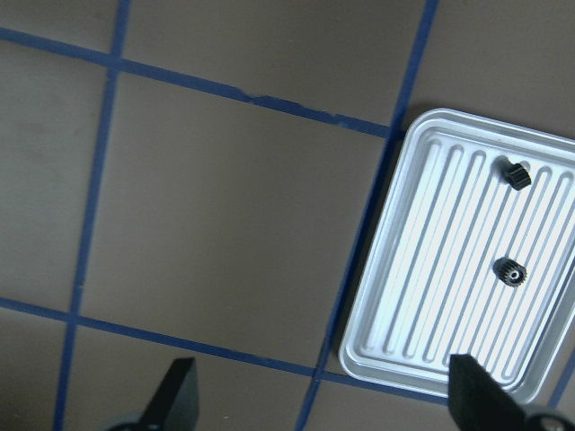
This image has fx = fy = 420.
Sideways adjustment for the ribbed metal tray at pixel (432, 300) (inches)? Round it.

5 inches to the right or so.

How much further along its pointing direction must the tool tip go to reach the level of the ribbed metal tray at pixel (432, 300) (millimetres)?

224 millimetres.

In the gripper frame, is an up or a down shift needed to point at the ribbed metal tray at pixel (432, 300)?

Shift down.

